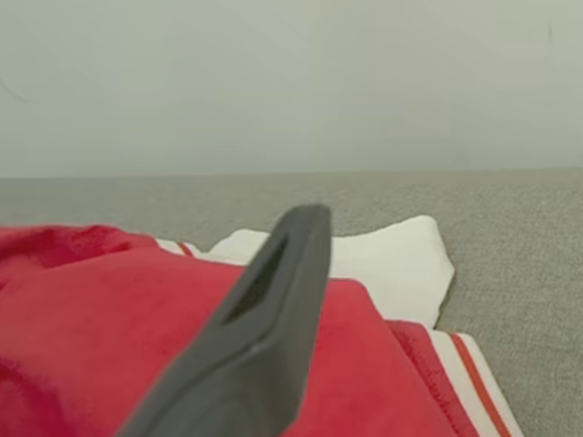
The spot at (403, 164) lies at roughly 593 millimetres from the camera.
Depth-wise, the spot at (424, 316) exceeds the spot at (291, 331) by 190 millimetres.
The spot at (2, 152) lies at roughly 815 millimetres from the camera.
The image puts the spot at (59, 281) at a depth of 298 millimetres.
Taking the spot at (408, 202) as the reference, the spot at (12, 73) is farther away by 360 millimetres.
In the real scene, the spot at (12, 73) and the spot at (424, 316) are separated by 579 millimetres, point to point.
